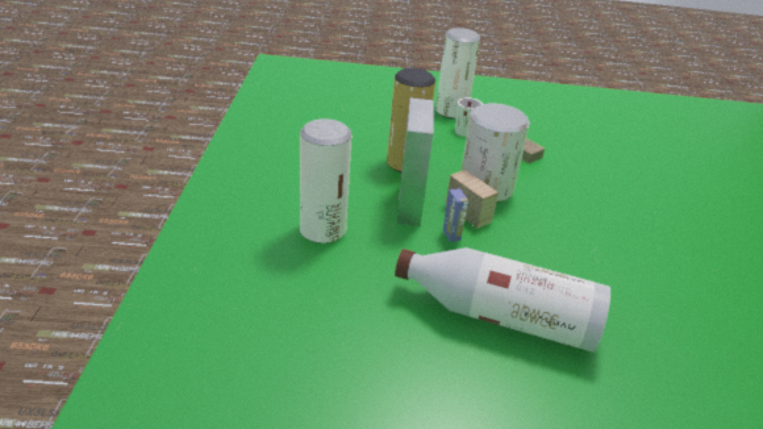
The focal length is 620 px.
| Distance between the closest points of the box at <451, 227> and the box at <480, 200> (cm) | 2.6 cm |
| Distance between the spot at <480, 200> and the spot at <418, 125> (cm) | 12.1 cm |
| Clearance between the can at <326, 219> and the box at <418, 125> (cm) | 6.2 cm |
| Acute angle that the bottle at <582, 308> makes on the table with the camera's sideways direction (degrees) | 19° |
